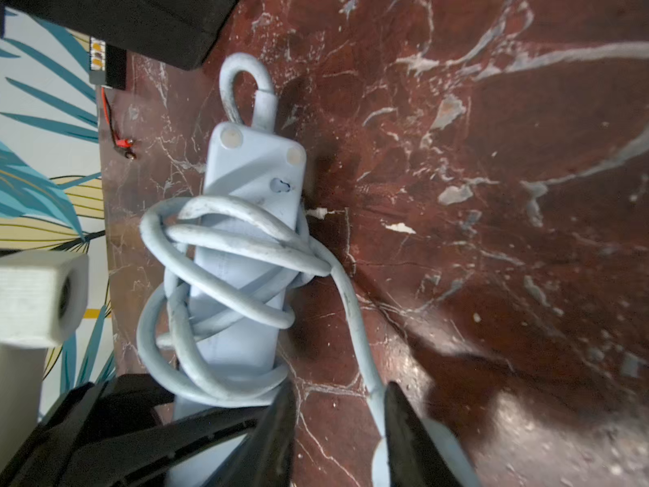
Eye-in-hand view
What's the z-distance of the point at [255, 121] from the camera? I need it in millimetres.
132mm
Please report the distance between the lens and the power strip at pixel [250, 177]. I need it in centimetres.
12.3cm
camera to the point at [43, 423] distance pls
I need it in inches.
5.2in
